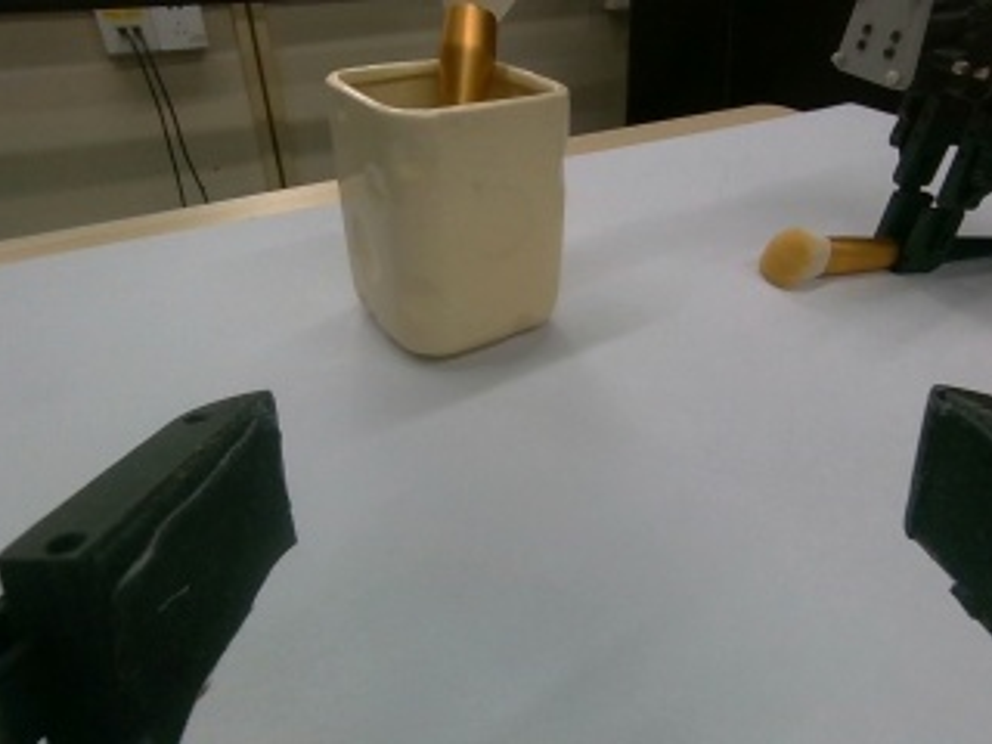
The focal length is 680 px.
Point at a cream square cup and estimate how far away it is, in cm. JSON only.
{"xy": [451, 168], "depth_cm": 24.6}
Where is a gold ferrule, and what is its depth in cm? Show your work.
Pixel: (469, 54)
Opposite edges: (441, 52), (493, 57)
Span in the image = sqrt((493 - 441)^2 + (57 - 52)^2) = 52 px
Physical span: about 2.2 cm
Depth = focal length * physical span / span in the image = 680 * 2.2 / 52 = 28.8 cm
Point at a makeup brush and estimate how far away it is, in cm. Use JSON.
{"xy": [801, 255], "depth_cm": 34.7}
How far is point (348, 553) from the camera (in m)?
0.21
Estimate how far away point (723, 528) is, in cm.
22.5
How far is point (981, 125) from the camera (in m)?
0.32
